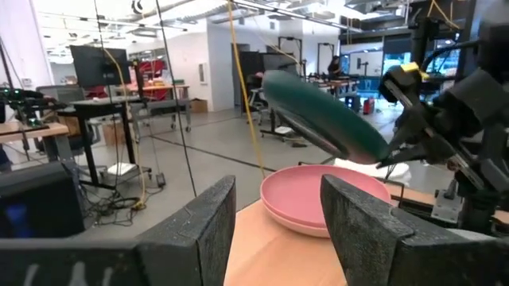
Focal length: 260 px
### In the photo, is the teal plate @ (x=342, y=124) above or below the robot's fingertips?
above

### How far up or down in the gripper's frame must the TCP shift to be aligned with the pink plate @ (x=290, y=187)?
down: 6.6 inches

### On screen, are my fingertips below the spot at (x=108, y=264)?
no

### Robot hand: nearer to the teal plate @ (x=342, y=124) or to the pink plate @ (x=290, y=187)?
the teal plate

